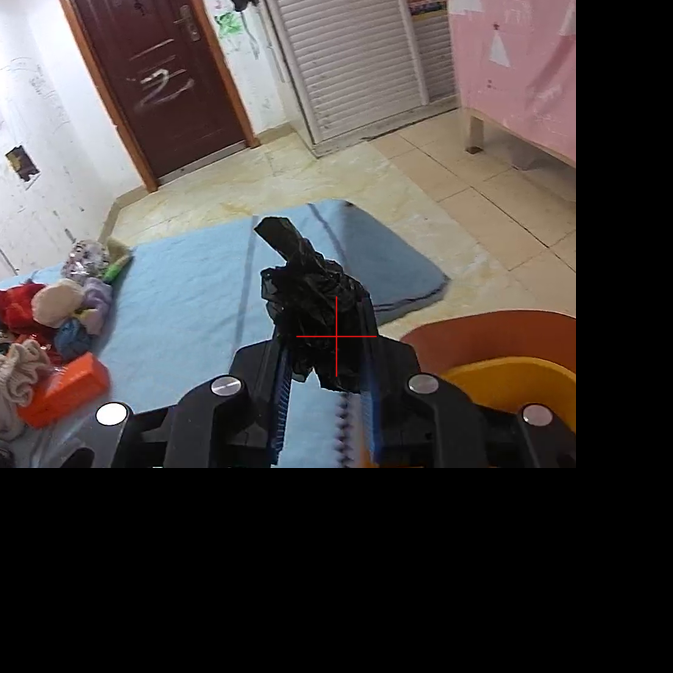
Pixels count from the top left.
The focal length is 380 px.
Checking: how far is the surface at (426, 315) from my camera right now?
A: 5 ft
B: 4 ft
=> B
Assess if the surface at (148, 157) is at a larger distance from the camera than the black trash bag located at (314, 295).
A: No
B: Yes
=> B
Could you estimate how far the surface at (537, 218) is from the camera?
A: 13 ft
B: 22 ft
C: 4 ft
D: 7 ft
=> C
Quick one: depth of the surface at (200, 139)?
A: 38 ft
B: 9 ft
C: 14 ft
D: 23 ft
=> B
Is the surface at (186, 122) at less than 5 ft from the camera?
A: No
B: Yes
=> A
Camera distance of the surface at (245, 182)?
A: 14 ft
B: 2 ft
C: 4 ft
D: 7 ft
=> D
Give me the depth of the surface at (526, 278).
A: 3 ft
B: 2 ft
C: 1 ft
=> A
